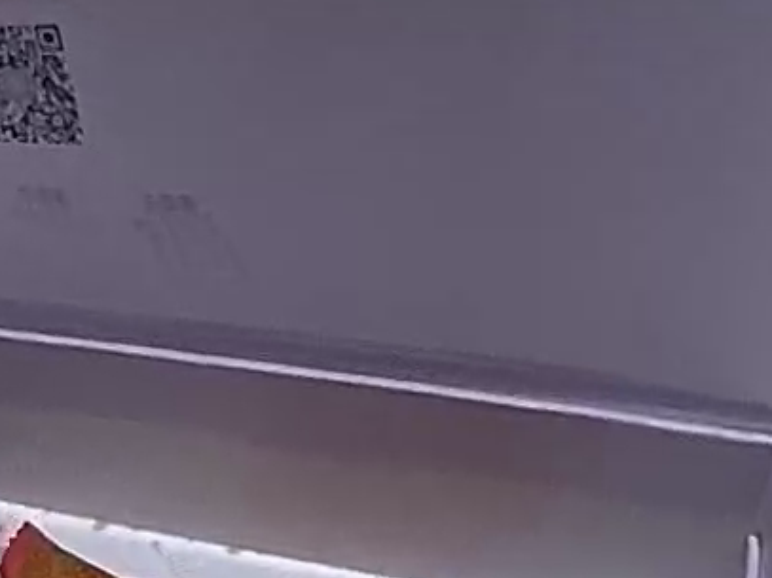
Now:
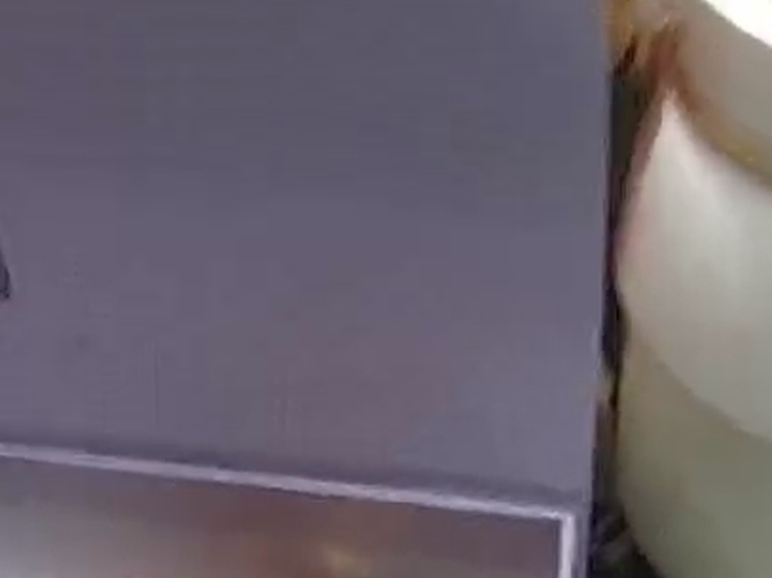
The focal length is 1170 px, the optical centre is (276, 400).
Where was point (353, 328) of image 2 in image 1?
[538, 182]
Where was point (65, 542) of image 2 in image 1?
[136, 462]
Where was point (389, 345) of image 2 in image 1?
[584, 207]
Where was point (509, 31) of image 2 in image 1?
out of view
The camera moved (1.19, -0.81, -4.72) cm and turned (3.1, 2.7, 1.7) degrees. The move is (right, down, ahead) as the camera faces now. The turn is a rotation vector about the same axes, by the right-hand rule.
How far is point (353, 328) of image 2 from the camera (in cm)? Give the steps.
In image 1: (538, 182)
Lens distortion: too large to triangulate
Depth ≈ 18.6 cm
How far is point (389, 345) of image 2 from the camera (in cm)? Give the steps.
In image 1: (584, 207)
Lens distortion: too large to triangulate
Depth ≈ 18.7 cm
